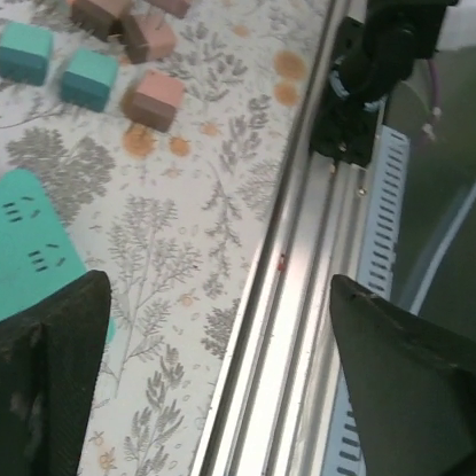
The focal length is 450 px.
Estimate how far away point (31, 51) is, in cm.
38.5
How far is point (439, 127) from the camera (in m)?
0.538
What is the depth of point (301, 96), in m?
0.493
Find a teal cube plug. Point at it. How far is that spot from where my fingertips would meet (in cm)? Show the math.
Where the fingertips would meet: at (218, 282), depth ≈ 14.9 cm
Teal cube plug: at (26, 46), depth ≈ 38.5 cm
Ahead = object depth - fingertip depth = 38.5 - 14.9 = 23.6 cm
Right of the fingertips ≈ -16.4 cm
Down from the fingertips ≈ -17.4 cm
Distance = sqrt(ahead^2 + right^2 + down^2) = sqrt(23.6^2 + (-16.4)^2 + (-17.4)^2) = 33.6 cm
